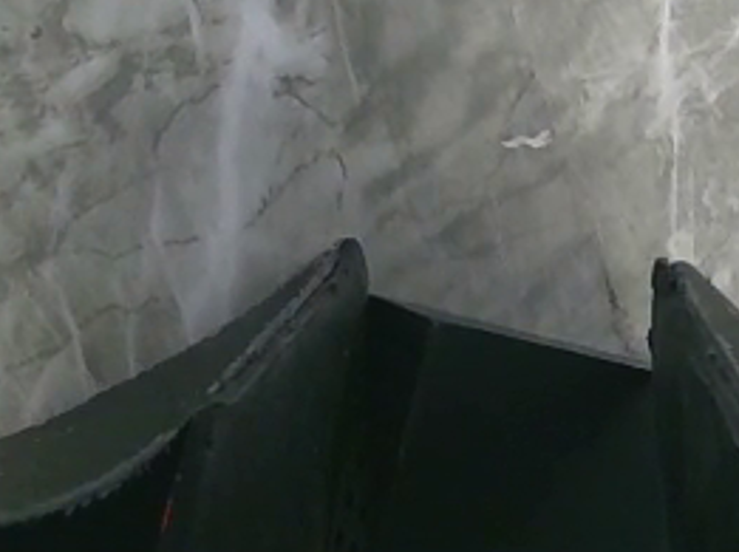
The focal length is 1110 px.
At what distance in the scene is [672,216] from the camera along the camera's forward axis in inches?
6.92

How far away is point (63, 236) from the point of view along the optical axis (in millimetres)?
144

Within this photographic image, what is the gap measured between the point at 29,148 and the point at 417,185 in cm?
5.1

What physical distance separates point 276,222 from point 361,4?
0.106 feet

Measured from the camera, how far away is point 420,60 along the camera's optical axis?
6.20 inches

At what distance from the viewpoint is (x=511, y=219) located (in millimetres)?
165

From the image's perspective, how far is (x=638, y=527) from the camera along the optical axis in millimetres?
154

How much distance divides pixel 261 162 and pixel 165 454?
7.1 cm

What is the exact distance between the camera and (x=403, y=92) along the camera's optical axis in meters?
0.16

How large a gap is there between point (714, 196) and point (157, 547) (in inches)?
4.87

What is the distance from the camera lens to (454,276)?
163mm

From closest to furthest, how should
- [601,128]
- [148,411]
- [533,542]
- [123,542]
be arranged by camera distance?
[123,542] → [148,411] → [533,542] → [601,128]

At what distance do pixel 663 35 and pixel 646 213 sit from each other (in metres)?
0.03

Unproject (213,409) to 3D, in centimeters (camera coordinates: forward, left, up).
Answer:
(9.6, 1.2, -1.1)

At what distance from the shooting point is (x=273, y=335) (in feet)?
0.38

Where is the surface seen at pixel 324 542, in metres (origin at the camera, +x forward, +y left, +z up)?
(0.135, 0.005, -0.031)

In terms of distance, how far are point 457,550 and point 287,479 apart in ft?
0.12

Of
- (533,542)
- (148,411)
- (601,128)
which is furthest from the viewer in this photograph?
(601,128)

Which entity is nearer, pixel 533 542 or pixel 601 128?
pixel 533 542

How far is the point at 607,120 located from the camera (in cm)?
16.9

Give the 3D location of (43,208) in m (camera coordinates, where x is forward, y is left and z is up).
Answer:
(0.143, 0.039, 0.009)

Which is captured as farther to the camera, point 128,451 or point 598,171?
point 598,171

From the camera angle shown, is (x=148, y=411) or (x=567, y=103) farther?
(x=567, y=103)
